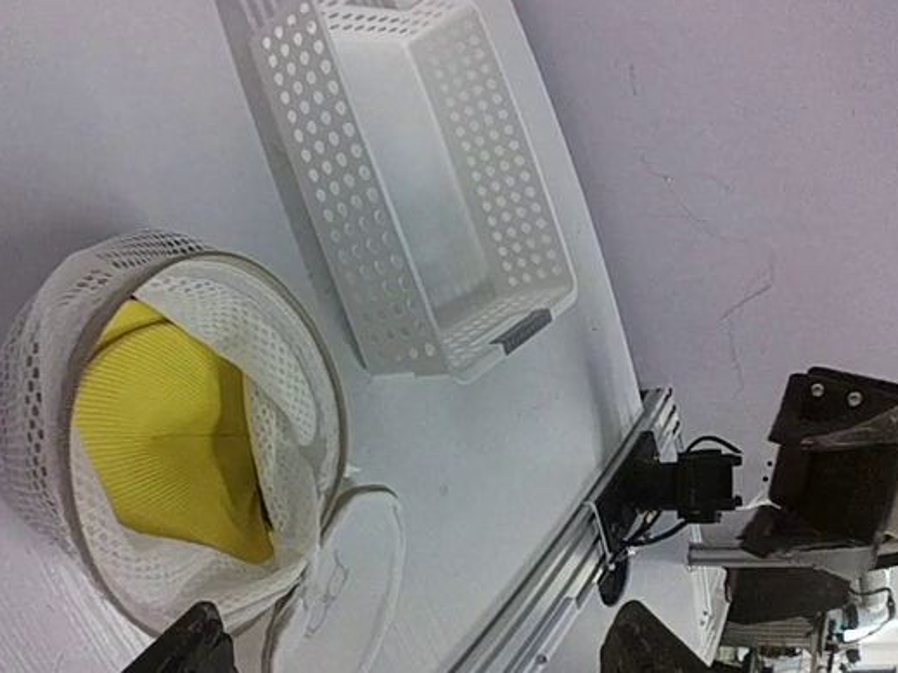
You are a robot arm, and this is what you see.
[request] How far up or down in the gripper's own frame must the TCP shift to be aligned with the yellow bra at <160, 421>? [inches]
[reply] Down: 2.0 in.
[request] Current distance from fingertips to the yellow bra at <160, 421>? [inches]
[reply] Approximately 7.5 in.
